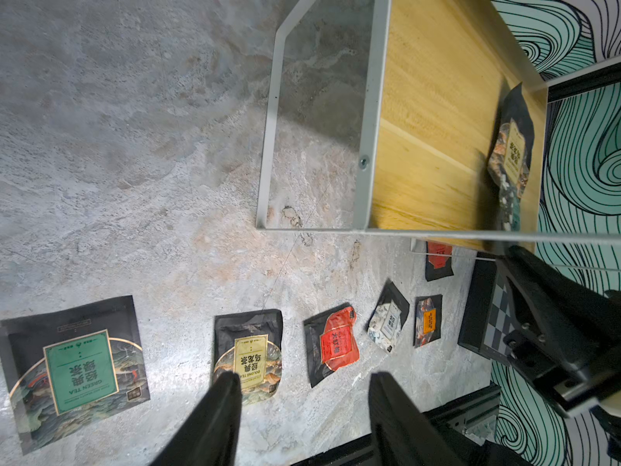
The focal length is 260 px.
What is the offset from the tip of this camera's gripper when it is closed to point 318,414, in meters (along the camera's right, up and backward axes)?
(0.012, -0.169, -0.242)

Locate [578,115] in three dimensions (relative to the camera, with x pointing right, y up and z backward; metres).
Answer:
(0.663, 0.271, -0.662)

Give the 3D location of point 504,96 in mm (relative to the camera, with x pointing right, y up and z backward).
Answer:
(182, 119, -250)

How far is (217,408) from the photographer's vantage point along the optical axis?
0.07 metres

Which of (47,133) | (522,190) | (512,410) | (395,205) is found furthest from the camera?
(512,410)

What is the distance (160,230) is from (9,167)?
0.326 ft

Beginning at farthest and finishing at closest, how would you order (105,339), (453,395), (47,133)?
(453,395)
(105,339)
(47,133)

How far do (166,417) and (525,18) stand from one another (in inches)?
33.58

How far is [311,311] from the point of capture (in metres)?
0.33

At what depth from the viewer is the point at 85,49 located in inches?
7.74

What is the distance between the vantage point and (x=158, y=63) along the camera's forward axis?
224mm

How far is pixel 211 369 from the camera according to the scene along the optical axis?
0.26m

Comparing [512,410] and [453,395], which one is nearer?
[453,395]

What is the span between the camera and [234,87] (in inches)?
10.38

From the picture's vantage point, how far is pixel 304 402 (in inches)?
12.74

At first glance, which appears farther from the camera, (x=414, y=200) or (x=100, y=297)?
(x=100, y=297)

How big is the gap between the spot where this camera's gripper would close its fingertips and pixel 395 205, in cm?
10.8

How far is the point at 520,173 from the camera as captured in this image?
0.883 feet

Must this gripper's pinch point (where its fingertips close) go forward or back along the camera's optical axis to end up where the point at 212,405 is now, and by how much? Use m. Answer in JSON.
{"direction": "back", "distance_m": 0.019}

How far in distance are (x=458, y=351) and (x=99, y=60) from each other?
69.2cm

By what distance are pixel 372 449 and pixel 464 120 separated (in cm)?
43.5

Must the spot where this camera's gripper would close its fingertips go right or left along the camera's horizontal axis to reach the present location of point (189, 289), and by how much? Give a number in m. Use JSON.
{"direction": "left", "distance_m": 0.112}

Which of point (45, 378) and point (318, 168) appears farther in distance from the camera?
point (318, 168)

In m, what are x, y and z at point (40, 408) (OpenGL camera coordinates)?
(-0.198, -0.120, -0.185)

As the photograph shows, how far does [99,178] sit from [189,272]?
3.95 inches

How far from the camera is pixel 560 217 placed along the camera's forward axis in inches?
25.90

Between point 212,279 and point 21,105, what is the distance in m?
0.18
